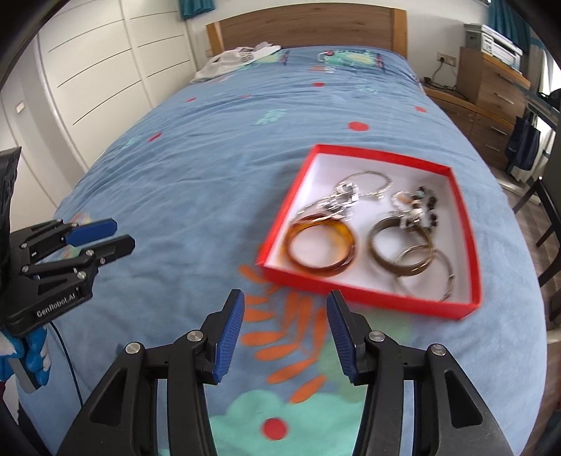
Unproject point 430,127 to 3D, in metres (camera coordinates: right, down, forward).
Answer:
(0.347, -0.268, 0.383)

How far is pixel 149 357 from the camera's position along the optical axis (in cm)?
6.2

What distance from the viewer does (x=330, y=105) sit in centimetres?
47.5

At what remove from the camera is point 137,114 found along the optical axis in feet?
3.584

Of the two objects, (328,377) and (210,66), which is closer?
(328,377)

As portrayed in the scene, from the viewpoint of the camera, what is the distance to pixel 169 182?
0.341 metres

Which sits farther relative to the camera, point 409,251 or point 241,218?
point 241,218

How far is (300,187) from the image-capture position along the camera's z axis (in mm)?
253

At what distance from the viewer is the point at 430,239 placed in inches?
7.66

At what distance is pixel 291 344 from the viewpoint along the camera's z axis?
0.170 m

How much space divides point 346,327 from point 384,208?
0.204 m

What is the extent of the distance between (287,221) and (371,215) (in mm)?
100

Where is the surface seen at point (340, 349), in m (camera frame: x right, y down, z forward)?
(0.024, 0.047, 0.082)

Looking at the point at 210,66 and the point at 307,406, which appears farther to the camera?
the point at 210,66

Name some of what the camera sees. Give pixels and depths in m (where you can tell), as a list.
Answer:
- red box (368, 298): 0.164 m
- bedspread (210, 168): 0.338 m
- glossy amber bangle (321, 247)

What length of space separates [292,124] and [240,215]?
268 millimetres

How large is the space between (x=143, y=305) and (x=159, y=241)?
0.091 m

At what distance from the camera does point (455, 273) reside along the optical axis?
0.572 ft
